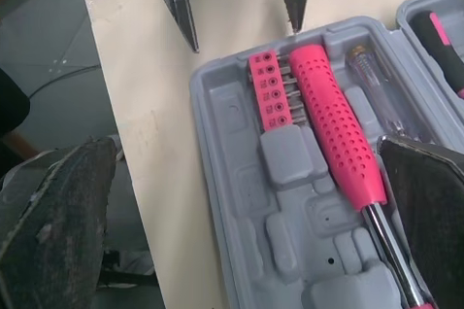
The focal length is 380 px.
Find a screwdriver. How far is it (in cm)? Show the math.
Location: (342, 140)
Opposite edges: (347, 197), (381, 180)
Apparent size = sqrt((381 - 347)^2 + (197 - 180)^2) = 38 px
Real size ≈ 1.8 cm
Depth = focal length * real size / apparent size = 380 * 1.8 / 38 = 18.0 cm
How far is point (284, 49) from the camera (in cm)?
23.4
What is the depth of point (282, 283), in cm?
17.2
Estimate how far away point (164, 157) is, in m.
0.247
